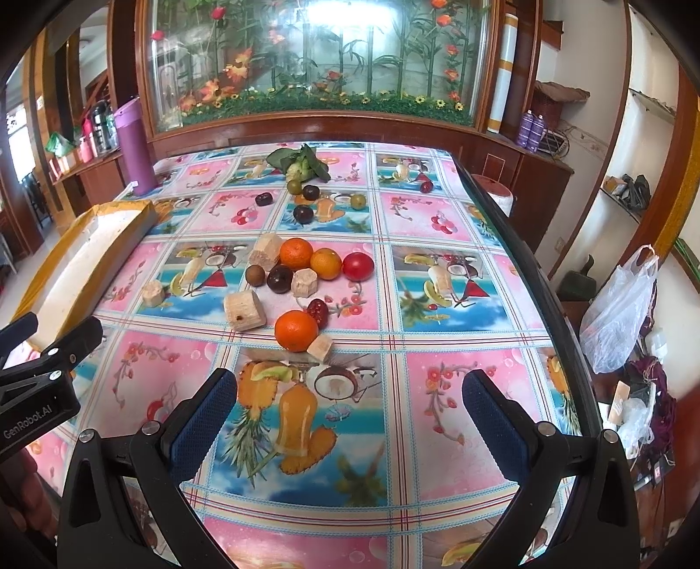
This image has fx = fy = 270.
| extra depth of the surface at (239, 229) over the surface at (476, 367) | 125 millimeters |
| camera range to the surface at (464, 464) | 155 millimeters |
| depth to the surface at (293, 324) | 204 millimeters |
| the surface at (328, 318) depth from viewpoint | 247 millimeters |
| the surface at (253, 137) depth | 1132 millimeters |
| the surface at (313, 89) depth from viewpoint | 1032 millimeters |
